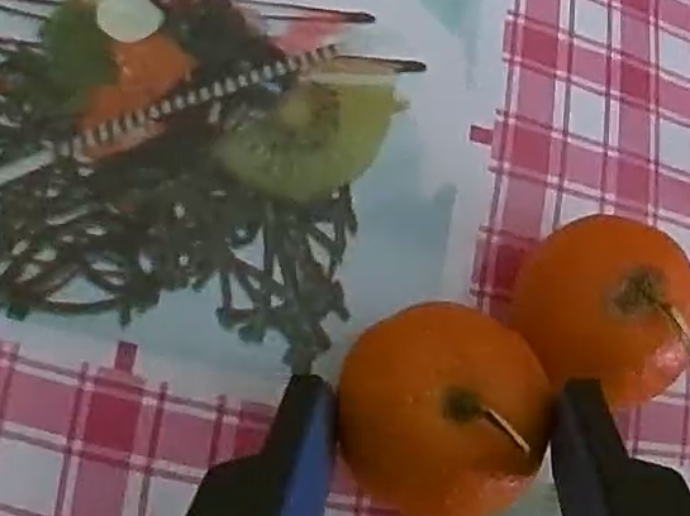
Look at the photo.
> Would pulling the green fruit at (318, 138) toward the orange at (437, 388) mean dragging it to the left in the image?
no
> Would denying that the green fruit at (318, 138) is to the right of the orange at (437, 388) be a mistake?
no
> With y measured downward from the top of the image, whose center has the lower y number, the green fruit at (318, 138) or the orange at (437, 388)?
the green fruit
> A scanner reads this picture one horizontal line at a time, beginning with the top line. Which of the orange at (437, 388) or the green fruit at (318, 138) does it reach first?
the green fruit
